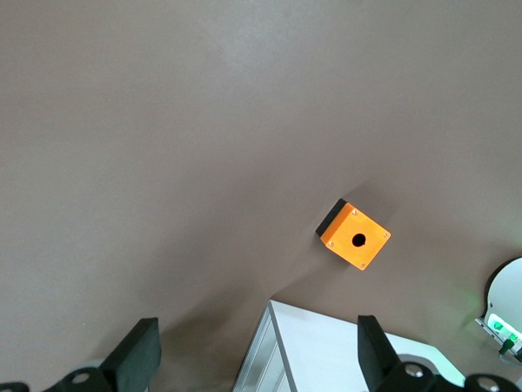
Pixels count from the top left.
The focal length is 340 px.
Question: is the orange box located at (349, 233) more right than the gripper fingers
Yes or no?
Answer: yes

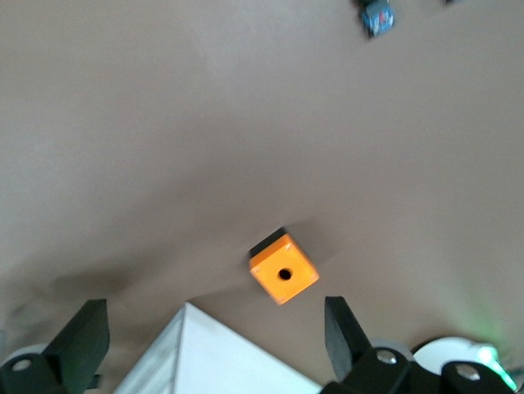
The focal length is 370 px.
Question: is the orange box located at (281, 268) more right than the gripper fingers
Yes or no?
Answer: yes

